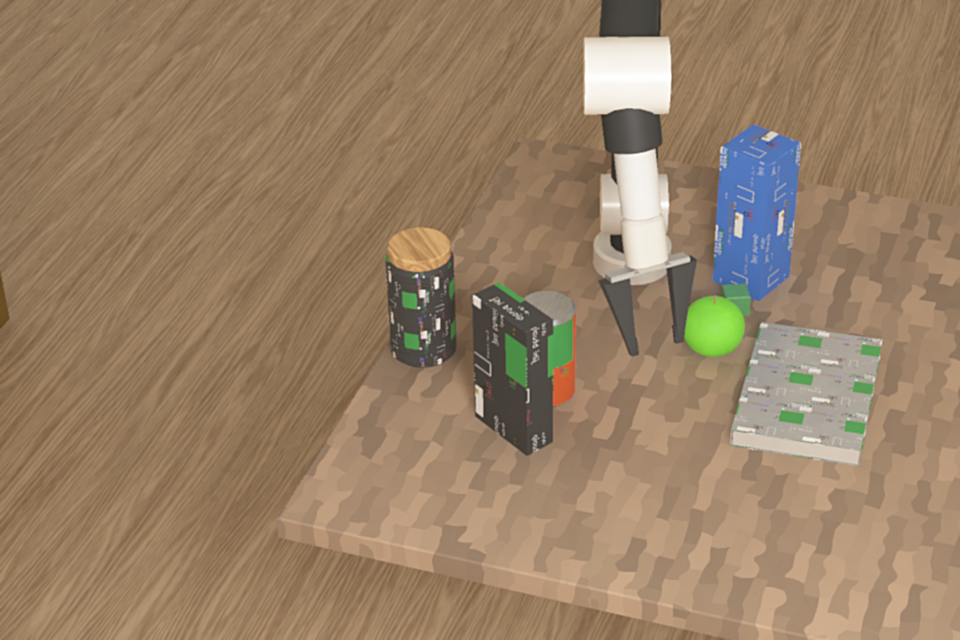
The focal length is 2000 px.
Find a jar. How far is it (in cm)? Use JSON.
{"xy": [421, 297], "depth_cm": 228.2}
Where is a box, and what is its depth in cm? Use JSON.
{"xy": [513, 368], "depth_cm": 216.3}
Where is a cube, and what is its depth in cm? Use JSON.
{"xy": [738, 296], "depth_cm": 240.2}
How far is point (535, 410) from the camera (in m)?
2.185
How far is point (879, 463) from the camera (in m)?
2.194
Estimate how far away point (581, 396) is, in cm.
229.9
